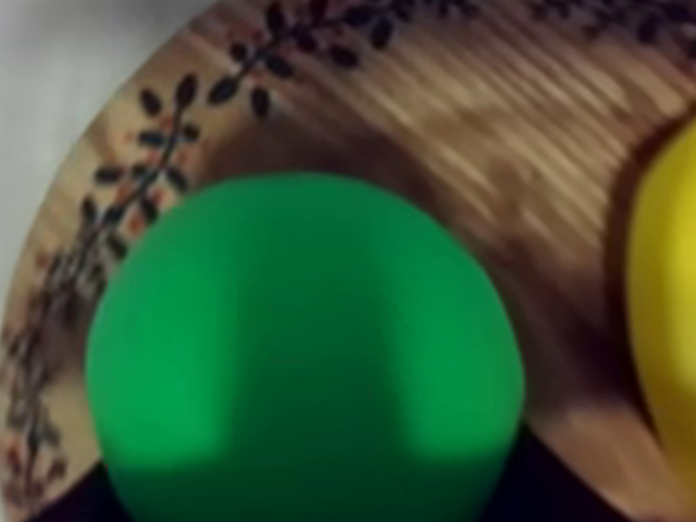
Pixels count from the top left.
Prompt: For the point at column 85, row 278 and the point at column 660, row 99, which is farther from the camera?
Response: the point at column 85, row 278

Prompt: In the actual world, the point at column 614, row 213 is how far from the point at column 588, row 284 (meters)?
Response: about 0.018 m

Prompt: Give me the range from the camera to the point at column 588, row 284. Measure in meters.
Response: about 0.183 m

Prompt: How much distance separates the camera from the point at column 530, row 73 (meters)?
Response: about 0.175 m

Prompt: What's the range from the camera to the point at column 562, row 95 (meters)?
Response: about 0.175 m

